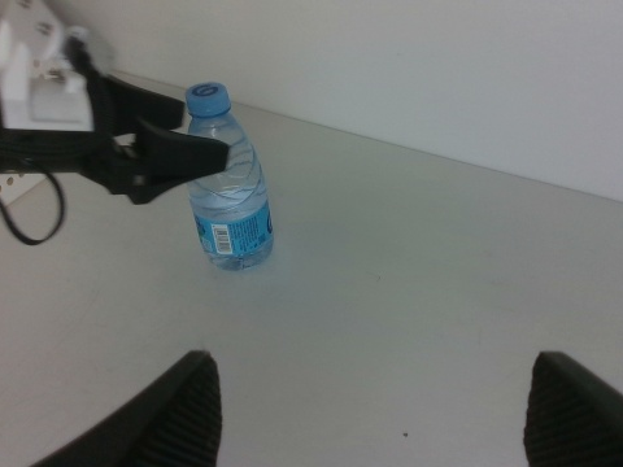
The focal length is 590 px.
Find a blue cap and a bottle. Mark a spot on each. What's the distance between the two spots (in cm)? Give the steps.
Blue cap: pixel (208, 97), depth ≈ 43.7 cm
Bottle: pixel (229, 195), depth ≈ 47.9 cm
Offset across the image ≈ 7.0 cm
Depth offset = 47.9 - 43.7 = 4.2 cm
Total distance = √(offset across the image² + depth offset²) = √(7.0² + 4.2²) = 8.2 cm
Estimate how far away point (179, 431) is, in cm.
9.3
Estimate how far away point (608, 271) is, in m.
0.53
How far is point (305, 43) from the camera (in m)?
0.67
